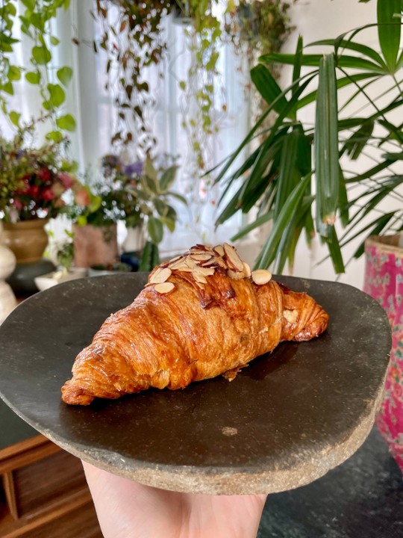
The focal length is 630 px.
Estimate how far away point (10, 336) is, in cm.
70.0
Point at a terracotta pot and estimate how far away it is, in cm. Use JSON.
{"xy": [95, 245], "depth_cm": 139.4}
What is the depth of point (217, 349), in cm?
68.5
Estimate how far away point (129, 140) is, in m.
1.570
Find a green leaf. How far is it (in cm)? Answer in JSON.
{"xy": [326, 146], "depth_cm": 78.0}
